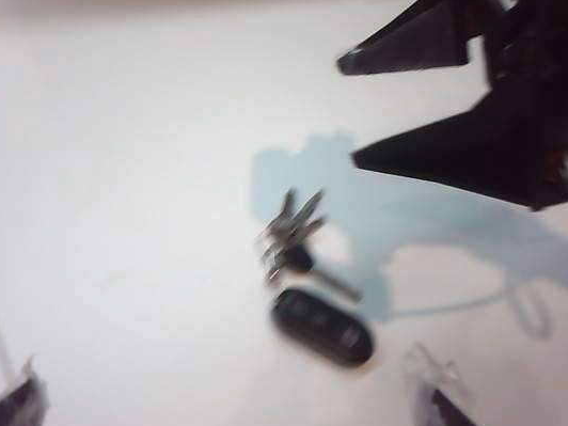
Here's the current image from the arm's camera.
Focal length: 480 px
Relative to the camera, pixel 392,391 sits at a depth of 12.2in.
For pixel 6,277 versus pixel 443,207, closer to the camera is pixel 6,277.
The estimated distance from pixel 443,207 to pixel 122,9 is 14.7in.
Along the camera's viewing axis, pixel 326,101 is 18.9in out.
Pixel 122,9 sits 19.4in from the camera.
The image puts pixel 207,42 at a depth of 19.4in.
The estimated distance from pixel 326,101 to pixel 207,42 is 5.4in.
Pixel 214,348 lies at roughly 11.8in from the camera.
